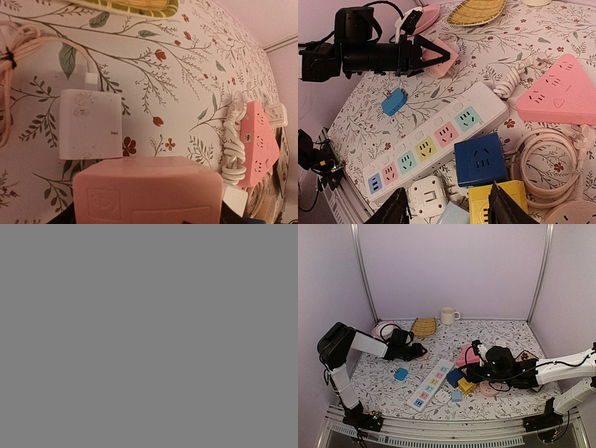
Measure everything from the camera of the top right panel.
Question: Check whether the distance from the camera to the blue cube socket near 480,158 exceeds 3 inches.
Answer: Yes.

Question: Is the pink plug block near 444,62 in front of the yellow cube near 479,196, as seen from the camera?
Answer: No.

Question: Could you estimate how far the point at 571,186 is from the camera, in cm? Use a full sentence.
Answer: The distance from the camera to the point at 571,186 is 15.9 centimetres.

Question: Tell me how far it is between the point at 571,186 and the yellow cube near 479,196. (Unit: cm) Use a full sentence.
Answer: The point at 571,186 and the yellow cube near 479,196 sit about 12.6 centimetres from each other.

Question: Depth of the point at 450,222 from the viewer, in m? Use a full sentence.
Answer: Along the camera's viewing axis, the point at 450,222 is 0.192 metres out.

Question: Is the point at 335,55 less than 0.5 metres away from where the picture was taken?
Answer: Yes.

